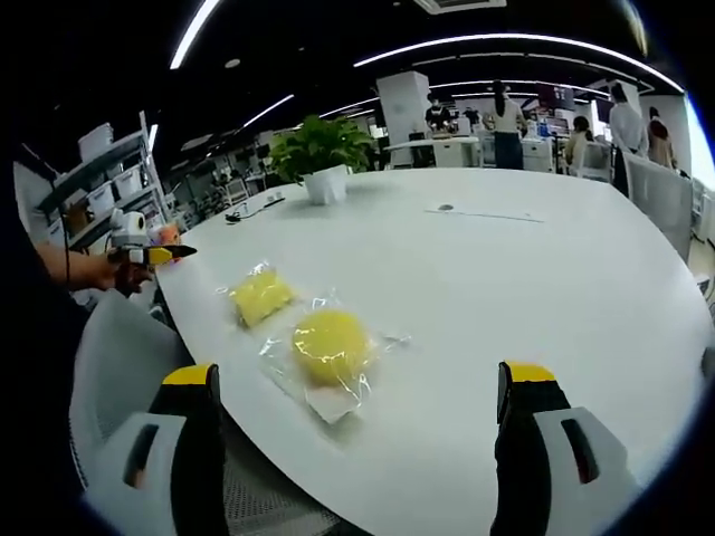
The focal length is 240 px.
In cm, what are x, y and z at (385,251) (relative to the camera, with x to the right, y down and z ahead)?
(4.8, -2.1, 42.3)

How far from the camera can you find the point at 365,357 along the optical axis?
21.5 centimetres

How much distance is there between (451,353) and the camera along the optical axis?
8.31 inches

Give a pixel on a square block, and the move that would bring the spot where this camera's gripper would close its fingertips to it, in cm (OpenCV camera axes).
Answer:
(260, 297), offset (-15.5, -0.5, 19.4)

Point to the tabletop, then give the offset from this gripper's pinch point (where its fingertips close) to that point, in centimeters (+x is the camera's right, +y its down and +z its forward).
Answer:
[536,290], offset (22.1, -1.9, 11.5)

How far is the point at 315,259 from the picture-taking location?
0.458 meters

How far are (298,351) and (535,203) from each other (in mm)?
624

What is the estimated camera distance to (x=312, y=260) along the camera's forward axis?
45.9 centimetres

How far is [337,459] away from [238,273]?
1.516ft

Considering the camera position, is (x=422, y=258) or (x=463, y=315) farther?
(x=422, y=258)

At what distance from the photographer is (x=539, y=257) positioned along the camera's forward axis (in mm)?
296

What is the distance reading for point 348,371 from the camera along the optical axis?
20.2 centimetres

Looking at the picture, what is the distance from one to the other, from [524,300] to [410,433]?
0.672 feet

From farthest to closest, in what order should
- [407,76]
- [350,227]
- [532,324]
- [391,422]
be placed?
[407,76], [350,227], [532,324], [391,422]

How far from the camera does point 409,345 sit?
0.235 metres

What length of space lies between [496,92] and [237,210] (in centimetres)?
261.8

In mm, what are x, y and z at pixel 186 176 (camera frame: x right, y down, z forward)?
(-4449, -2227, 4548)

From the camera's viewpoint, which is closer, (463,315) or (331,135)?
(463,315)

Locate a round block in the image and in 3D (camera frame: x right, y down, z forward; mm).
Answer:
(330, 344), at (-27, 77, 212)

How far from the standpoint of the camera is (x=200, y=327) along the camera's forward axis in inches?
13.34
